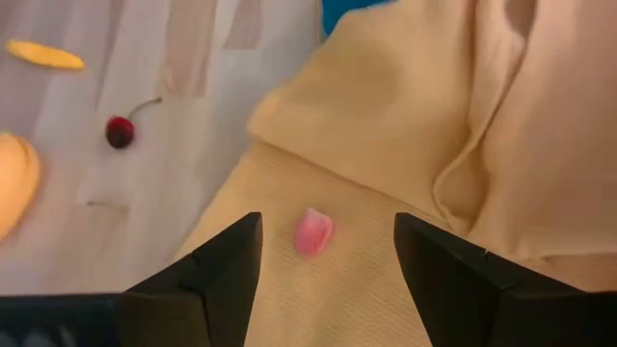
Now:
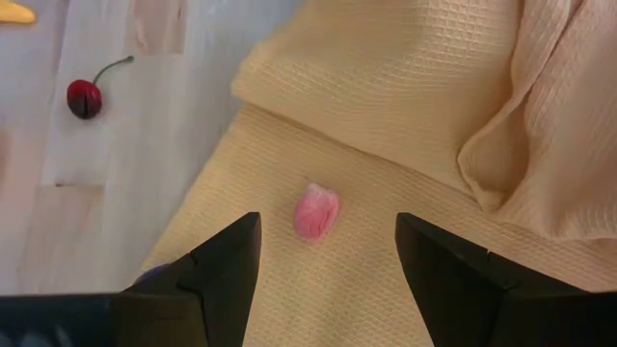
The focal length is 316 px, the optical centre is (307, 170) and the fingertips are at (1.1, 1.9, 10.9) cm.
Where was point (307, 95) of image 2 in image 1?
[308, 135]
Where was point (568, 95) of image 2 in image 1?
[514, 140]
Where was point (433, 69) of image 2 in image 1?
[409, 116]
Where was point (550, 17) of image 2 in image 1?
[494, 82]
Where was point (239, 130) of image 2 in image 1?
[249, 162]
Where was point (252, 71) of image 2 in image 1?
[263, 114]
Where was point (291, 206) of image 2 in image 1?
[292, 228]
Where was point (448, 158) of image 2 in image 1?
[425, 190]
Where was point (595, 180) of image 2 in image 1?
[539, 208]
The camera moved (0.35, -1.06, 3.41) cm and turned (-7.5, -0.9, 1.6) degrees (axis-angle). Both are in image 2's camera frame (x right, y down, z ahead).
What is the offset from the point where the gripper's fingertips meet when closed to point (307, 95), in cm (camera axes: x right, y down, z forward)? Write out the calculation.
Same point in image 1: (308, 135)
Lens distortion: small
With the camera's turn undone = (308, 135) rotated by (7.5, 0.9, -1.6) degrees = (311, 92)
Disparity in x = 311 - 307 = 4 px, too small to triangulate
Depth by eye: about 16.9 cm
Right of the camera = (x - centre x) * depth / focal length = (307 - 307) * 16.9 / 316 = 0.0 cm
Down from the camera = (y - centre y) * depth / focal length = (95 - 170) * 16.9 / 316 = -4.0 cm
Offset = (right, down, depth) - fingertips = (0.0, -4.0, 16.9) - (1.1, 1.9, 10.9) = (-1.1, -5.9, 6.0) cm
Would the fingertips close on that exact spot? no
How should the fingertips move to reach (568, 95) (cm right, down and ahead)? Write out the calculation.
Same point in image 1: (514, 140)
Lens distortion: small
With the camera's turn undone = (514, 140) rotated by (7.5, 0.9, -1.6) degrees = (524, 91)
Disparity in x = 524 - 568 = -44 px
Pixels from centre = 524 - 307 = 217 px
Depth = (focal length * move right - pixels from centre * move ahead) / disparity = (316 * 0.35 - 217 * 3.41) / (-44) = (110.6 - 739.97) / (-44) = -629.37 / (-44) = 14.3 cm
Right of the camera: about 12.0 cm
Down from the camera: about -3.4 cm
Offset = (right, down, depth) - fingertips = (12.0, -3.4, 14.3) - (1.1, 1.9, 10.9) = (10.9, -5.3, 3.4) cm
Would the fingertips close on that exact spot? no
